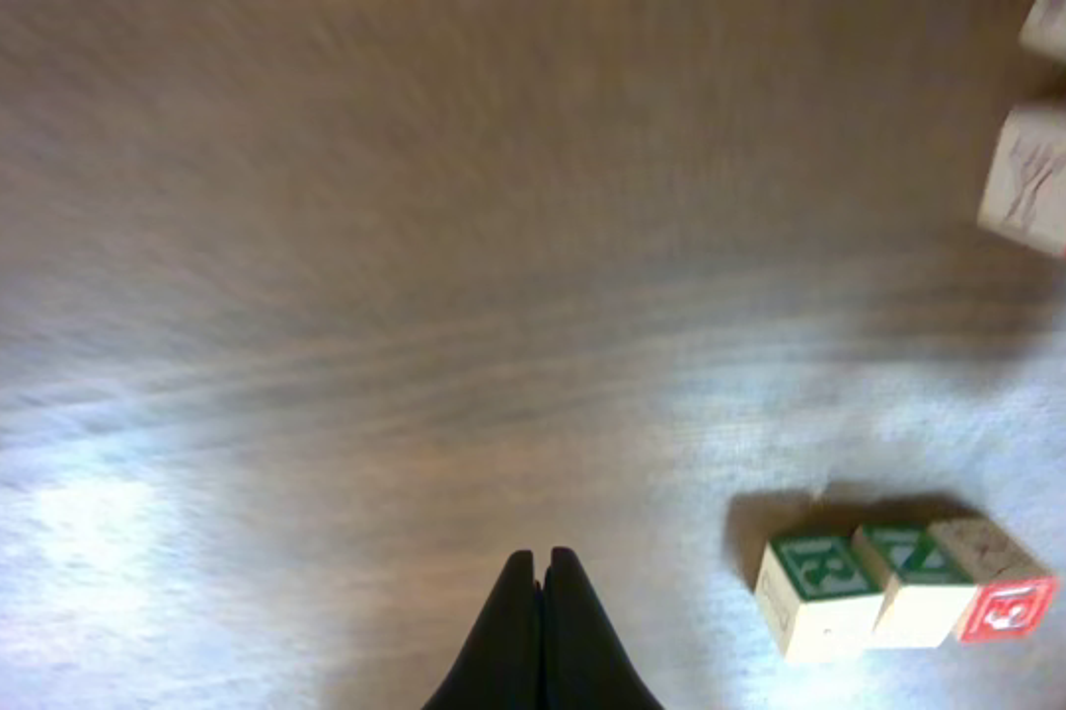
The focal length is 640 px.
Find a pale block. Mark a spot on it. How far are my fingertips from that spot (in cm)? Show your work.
Where the fingertips would meet: pixel (542, 583), depth ≈ 9.5 cm
Pale block: pixel (820, 598), depth ≈ 21.2 cm
Ahead = object depth - fingertip depth = 21.2 - 9.5 = 11.7 cm
Right of the fingertips ≈ 9.1 cm
Down from the fingertips ≈ 4.7 cm
Total distance = √(ahead² + right² + down²) = √(11.7² + 9.1² + 4.7²) = 15.5 cm
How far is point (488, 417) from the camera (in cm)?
19.4
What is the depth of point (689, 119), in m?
0.160
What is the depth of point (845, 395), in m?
0.208
